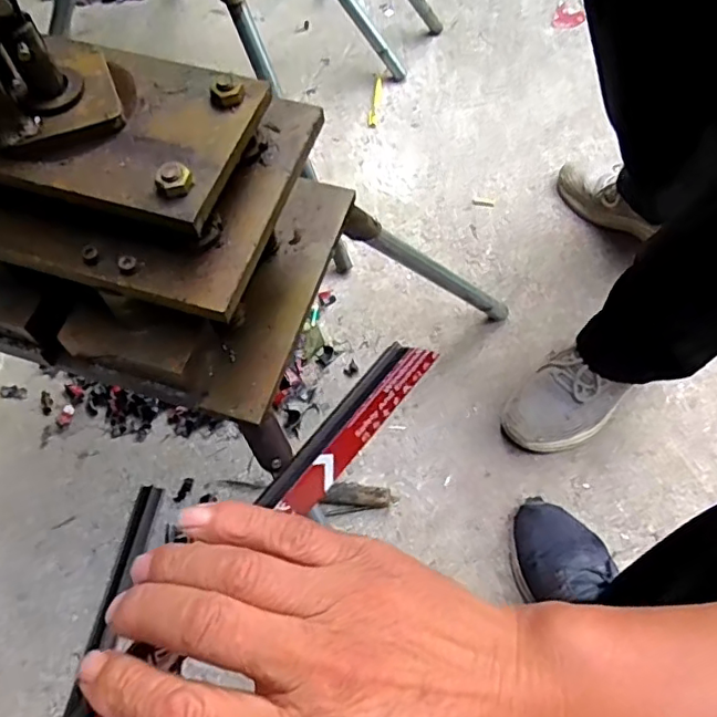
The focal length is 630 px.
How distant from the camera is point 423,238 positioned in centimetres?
102.3

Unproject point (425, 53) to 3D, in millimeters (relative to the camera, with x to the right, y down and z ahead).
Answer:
(131, -597, 1238)

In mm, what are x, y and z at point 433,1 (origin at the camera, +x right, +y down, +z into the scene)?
(156, -743, 1317)

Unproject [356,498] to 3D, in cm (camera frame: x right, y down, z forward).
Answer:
(-0.2, 17.6, 79.6)

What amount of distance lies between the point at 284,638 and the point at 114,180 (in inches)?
13.15

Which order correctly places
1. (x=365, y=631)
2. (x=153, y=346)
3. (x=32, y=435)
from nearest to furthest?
(x=365, y=631)
(x=153, y=346)
(x=32, y=435)

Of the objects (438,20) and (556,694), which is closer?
(556,694)

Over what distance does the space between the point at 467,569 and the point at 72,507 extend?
1.689 ft

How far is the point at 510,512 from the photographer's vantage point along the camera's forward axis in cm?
80.1

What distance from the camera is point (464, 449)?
2.787ft

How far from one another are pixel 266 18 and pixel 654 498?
119.2 centimetres

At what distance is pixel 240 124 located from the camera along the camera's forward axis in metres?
0.454

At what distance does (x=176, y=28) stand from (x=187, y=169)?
111.2 centimetres

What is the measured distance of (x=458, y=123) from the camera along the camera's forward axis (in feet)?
3.751

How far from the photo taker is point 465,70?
3.971 ft

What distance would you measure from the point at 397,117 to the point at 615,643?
1076 mm

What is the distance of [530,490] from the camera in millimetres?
818

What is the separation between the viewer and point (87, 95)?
0.452m

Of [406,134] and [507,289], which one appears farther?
[406,134]

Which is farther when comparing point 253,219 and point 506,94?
point 506,94

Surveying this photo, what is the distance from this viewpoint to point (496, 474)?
830 millimetres

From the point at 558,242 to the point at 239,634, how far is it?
91.6cm

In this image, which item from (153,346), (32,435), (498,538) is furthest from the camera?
(32,435)
